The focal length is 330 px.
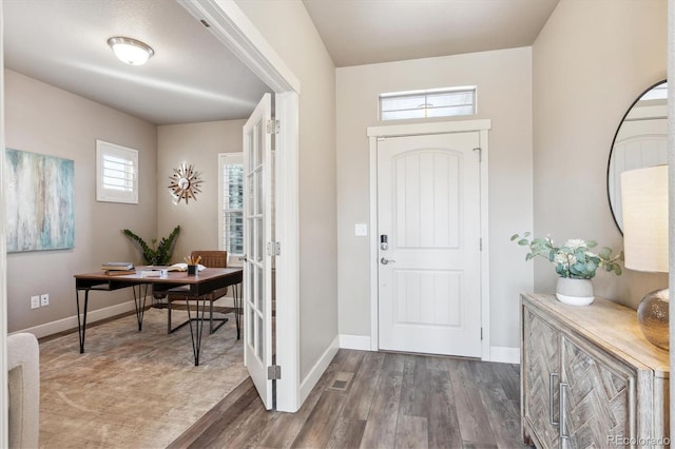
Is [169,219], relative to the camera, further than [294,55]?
Yes

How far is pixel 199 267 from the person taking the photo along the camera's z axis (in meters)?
3.19

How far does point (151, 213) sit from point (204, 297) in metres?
2.43

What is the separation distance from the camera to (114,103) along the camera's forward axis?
13.5 ft

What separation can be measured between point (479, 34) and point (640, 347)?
2531mm

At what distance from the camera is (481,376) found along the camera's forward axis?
260cm

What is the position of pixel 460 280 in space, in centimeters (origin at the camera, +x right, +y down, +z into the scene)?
(110, 51, 298)

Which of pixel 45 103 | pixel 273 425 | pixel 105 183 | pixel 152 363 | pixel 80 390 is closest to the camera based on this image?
pixel 273 425

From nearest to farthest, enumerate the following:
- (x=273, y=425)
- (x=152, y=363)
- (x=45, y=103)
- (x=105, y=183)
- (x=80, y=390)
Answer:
(x=273, y=425) < (x=80, y=390) < (x=152, y=363) < (x=45, y=103) < (x=105, y=183)

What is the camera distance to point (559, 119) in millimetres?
2336

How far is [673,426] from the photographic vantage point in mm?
765

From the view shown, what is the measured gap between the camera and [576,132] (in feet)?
6.91

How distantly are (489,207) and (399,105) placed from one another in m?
1.27

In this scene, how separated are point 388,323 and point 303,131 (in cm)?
192

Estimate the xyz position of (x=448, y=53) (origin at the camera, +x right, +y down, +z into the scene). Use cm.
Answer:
(100, -153, 296)

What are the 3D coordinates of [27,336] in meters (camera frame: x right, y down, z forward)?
(-1.01, 0.37, 1.08)

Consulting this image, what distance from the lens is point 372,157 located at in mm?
3133

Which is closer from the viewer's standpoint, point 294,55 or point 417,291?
point 294,55

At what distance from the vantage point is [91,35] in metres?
2.61

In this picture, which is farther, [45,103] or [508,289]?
[45,103]

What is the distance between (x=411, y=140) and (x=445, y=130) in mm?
305

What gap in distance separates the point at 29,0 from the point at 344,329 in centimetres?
342

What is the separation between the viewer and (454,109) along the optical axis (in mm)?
3043
